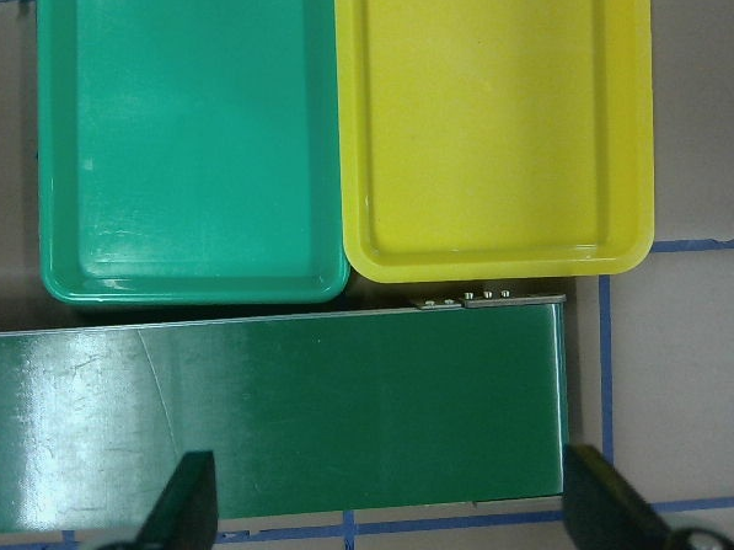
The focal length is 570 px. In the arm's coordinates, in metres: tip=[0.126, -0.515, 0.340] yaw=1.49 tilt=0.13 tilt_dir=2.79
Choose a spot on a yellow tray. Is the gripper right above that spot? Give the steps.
Yellow tray: at (494, 76)
Where the gripper would land: (348, 342)
Gap right in the picture ≈ 0.136 m
Gap up in the picture ≈ 0.224 m
Picture right, in the arm's axes = (cos(yaw), sin(yaw)) = (cos(1.49), sin(1.49)) = (0.081, 0.997)
Picture up, in the arm's axes = (-sin(yaw), cos(yaw)) = (-0.997, 0.081)
Move = gap right × picture right + gap up × picture up = 0.136 × (0.081, 0.997) + 0.224 × (-0.997, 0.081) = (-0.212, 0.154) m
Target = tip + move = (0.126, -0.515) + (-0.212, 0.154) = (-0.086, -0.361) m
Length of the move = √((-0.212)² + 0.154²) = 0.262 m
Lined up (within 0.02 m)? 0.262 ≥ 0.02, so no
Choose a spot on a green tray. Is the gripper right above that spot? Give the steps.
Green tray: at (191, 186)
Where the gripper would land: (348, 342)
Gap right in the picture ≈ -0.132 m
Gap up in the picture ≈ 0.130 m
Picture right, in the arm's axes = (cos(yaw), sin(yaw)) = (cos(1.49), sin(1.49)) = (0.081, 0.997)
Picture up, in the arm's axes = (-sin(yaw), cos(yaw)) = (-0.997, 0.081)
Move = gap right × picture right + gap up × picture up = -0.132 × (0.081, 0.997) + 0.130 × (-0.997, 0.081) = (-0.140, -0.121) m
Target = tip + move = (0.126, -0.515) + (-0.140, -0.121) = (-0.014, -0.636) m
Length of the move = √((-0.140)² + (-0.121)²) = 0.185 m
Lined up (within 0.02 m)? 0.185 ≥ 0.02, so no
